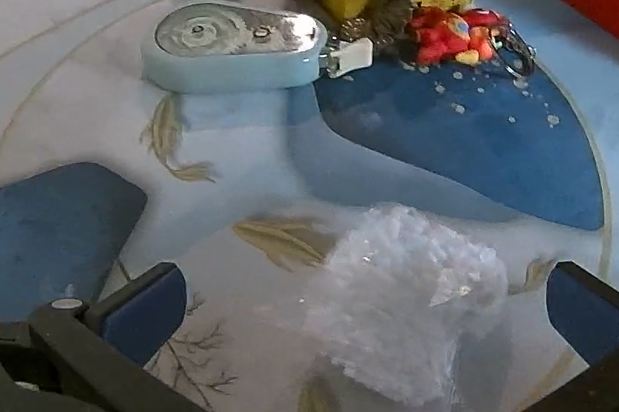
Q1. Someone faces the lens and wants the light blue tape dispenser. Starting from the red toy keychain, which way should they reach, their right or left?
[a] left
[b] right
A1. b

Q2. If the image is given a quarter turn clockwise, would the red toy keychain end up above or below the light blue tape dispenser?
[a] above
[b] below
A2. b

